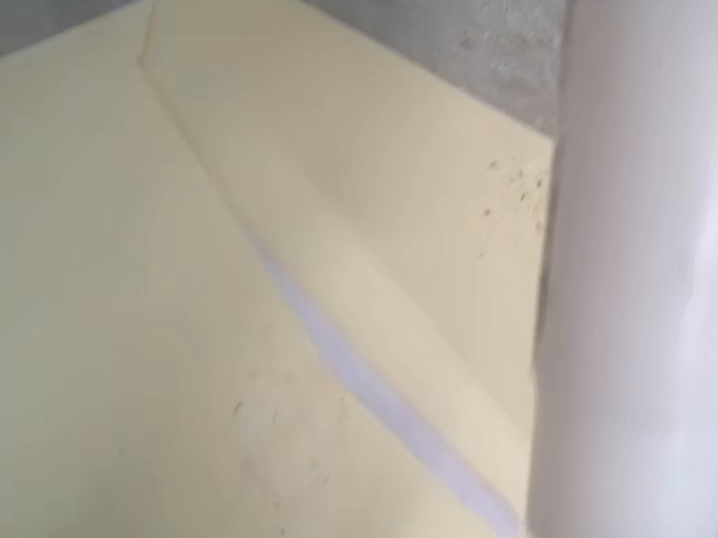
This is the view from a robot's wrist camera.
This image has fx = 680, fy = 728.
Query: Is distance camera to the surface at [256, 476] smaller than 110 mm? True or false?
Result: false
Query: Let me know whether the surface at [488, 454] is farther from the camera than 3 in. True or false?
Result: true
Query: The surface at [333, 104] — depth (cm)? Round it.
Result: 20
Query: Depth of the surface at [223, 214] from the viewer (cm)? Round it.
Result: 20
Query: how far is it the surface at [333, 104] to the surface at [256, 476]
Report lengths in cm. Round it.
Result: 10
